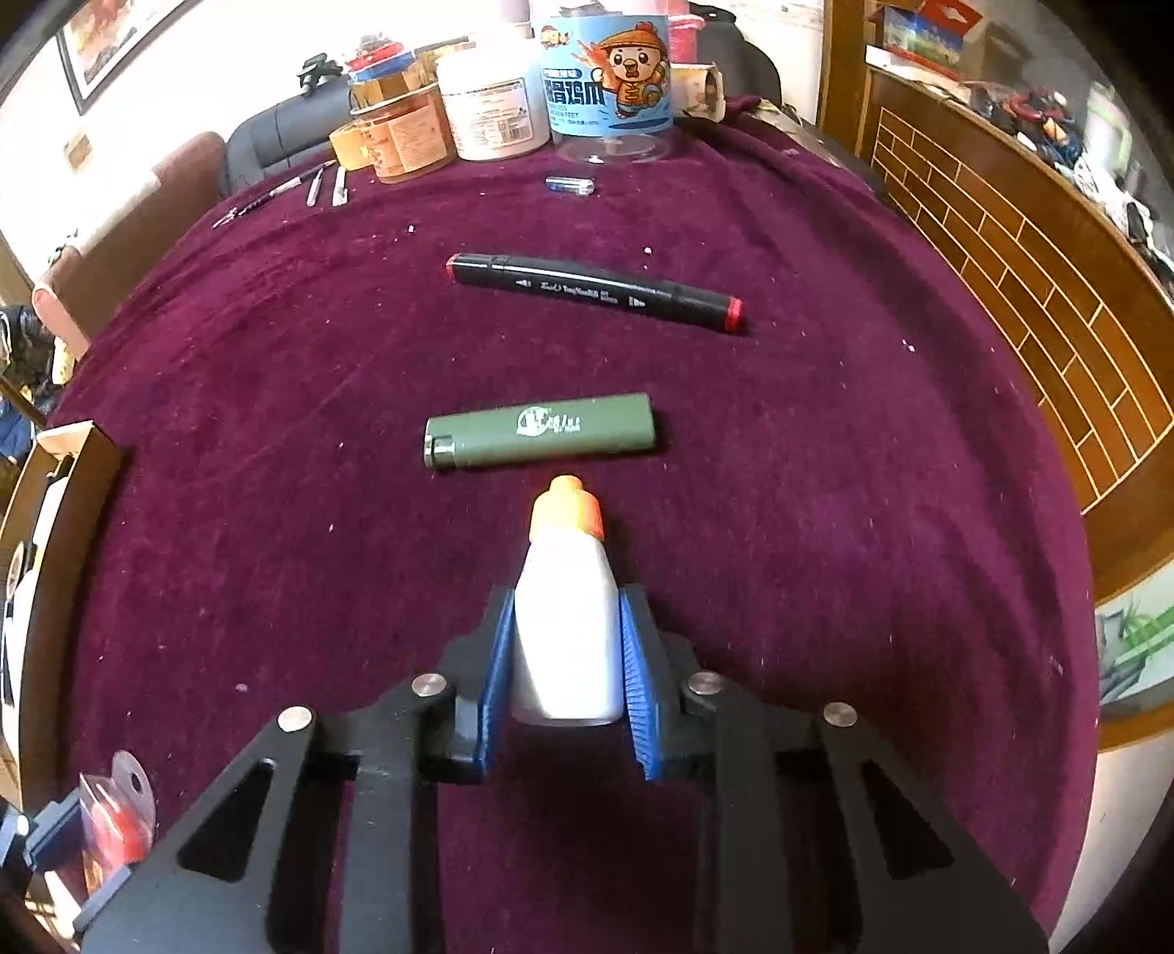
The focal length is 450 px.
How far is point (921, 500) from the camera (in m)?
0.129
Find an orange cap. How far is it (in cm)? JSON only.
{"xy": [564, 505], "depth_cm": 12.5}
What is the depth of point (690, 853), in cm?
9.0
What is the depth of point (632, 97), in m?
0.227
